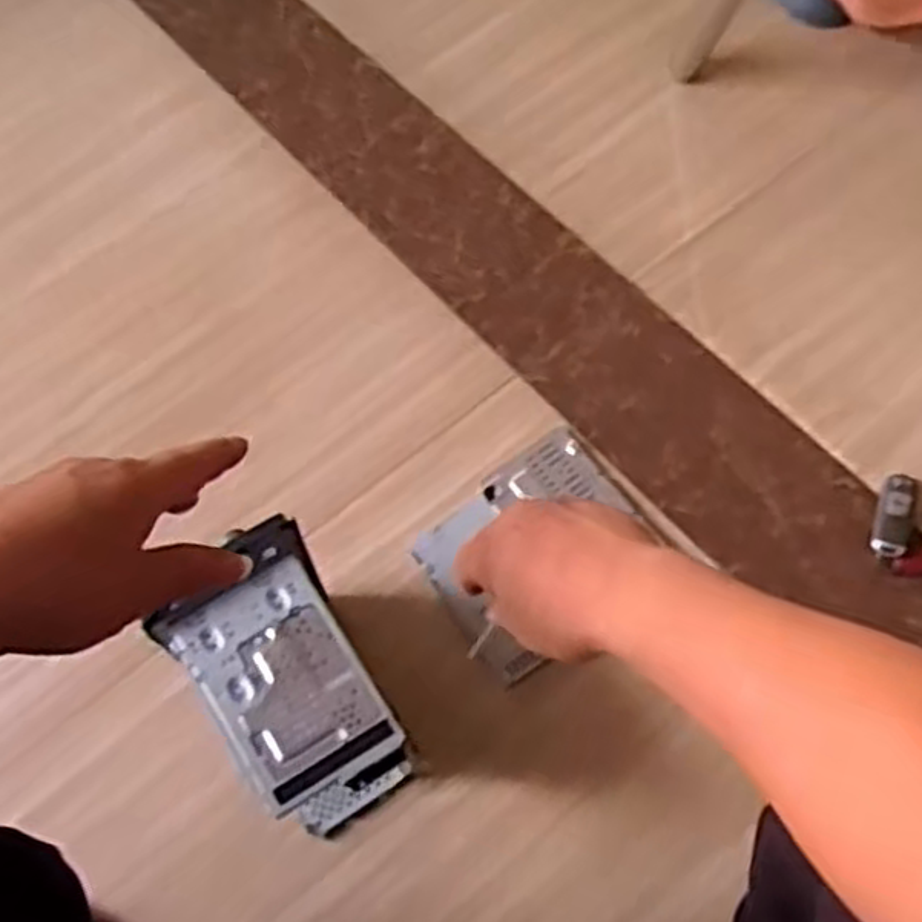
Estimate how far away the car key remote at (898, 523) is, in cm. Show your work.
Opposite edges: (905, 474), (889, 562)
Physical size ≈ 7.4 cm
Size in pixels = √((905 - 889)² + (562 - 474)²) = 89 px
Focal length ≈ 1060 px
Distance = focal length × physical size / size in pixels = 1060 × 7.4 / 89 = 88.1 cm
